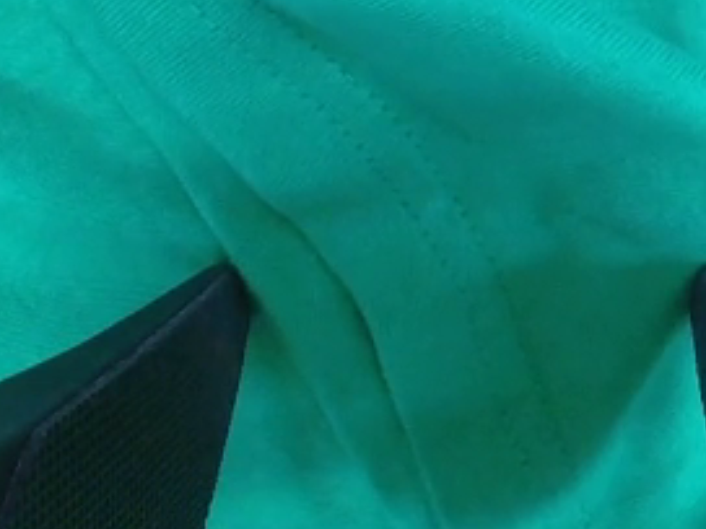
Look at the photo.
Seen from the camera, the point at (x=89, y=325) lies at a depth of 15.1 cm.
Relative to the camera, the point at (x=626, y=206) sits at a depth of 14.0 cm.
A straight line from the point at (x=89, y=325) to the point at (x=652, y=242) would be 8.1 cm long.
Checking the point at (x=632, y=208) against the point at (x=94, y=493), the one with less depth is the point at (x=94, y=493).
